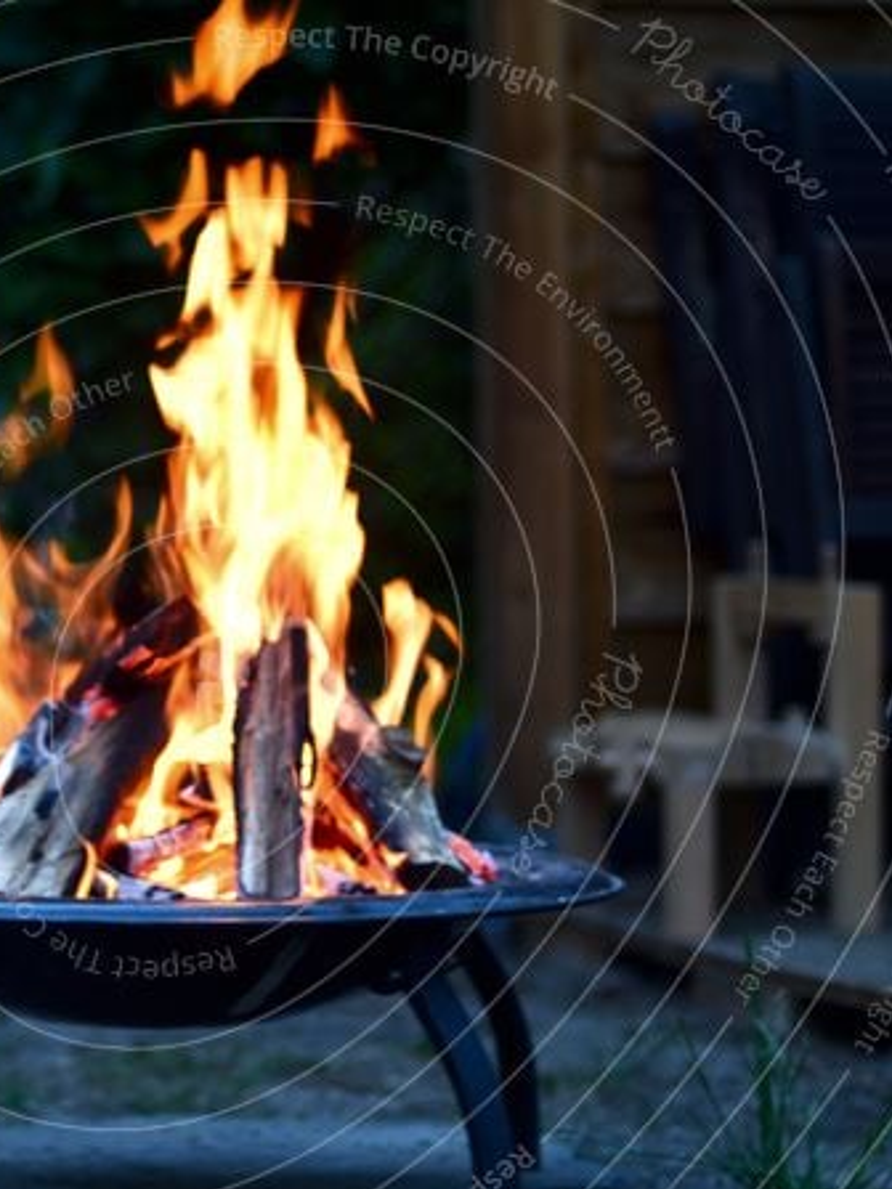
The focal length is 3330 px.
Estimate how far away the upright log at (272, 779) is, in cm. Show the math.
Edge pixels: (283, 626), (281, 902)
Actual span ≈ 33.4 cm
Span in the image = sqrt((283 - 281)^2 + (902 - 626)^2) = 276 px
Depth = focal length * actual span / span in the image = 3330 * 33.4 / 276 = 403.0 cm
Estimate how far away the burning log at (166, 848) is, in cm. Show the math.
Edge pixels: (104, 862), (215, 821)
Actual span ≈ 14.8 cm
Span in the image = sqrt((215 - 104)^2 + (862 - 821)^2) = 118 px
Depth = focal length * actual span / span in the image = 3330 * 14.8 / 118 = 417.7 cm
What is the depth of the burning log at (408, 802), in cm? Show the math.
Edge pixels: (353, 692), (428, 889)
Actual span ≈ 26.4 cm
Span in the image = sqrt((428 - 353)^2 + (889 - 692)^2) = 211 px
Depth = focal length * actual span / span in the image = 3330 * 26.4 / 211 = 416.6 cm
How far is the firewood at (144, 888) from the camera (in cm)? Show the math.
Edge pixels: (92, 881), (186, 898)
Actual span ≈ 11.4 cm
Span in the image = sqrt((186 - 92)^2 + (898 - 881)^2) = 96 px
Depth = focal length * actual span / span in the image = 3330 * 11.4 / 96 = 395.4 cm
